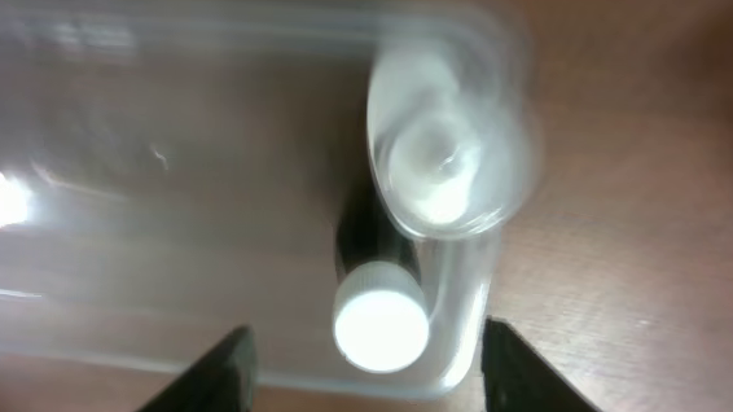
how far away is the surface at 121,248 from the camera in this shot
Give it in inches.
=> 10.1 in
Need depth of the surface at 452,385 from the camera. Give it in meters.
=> 0.269 m
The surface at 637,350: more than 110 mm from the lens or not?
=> yes
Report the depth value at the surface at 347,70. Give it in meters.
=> 0.225 m
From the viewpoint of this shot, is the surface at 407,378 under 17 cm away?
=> no
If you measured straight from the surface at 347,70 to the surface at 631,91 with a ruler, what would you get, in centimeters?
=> 15.0 cm
